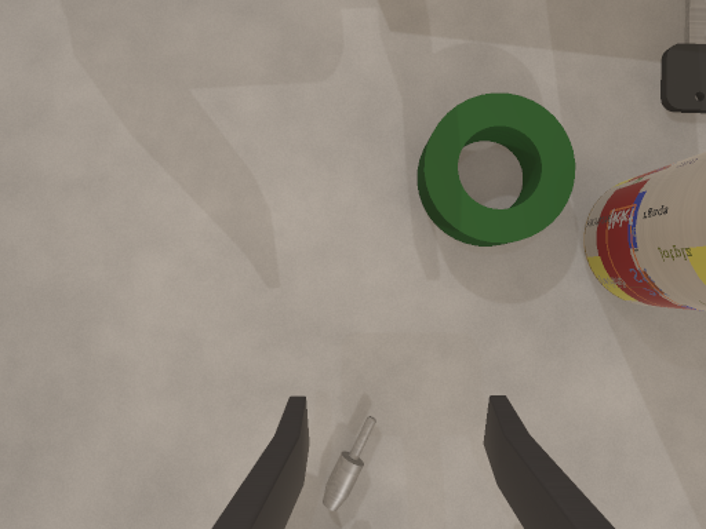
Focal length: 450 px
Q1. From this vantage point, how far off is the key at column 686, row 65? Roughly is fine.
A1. The depth is 19 centimetres.

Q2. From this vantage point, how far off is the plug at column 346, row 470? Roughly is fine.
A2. The depth is 18 centimetres.

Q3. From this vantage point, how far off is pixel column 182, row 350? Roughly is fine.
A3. The depth is 19 centimetres.

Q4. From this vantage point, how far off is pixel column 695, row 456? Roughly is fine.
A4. The depth is 19 centimetres.

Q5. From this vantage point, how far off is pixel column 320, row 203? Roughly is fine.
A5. The depth is 19 centimetres.

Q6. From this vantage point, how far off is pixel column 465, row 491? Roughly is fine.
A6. The depth is 19 centimetres.

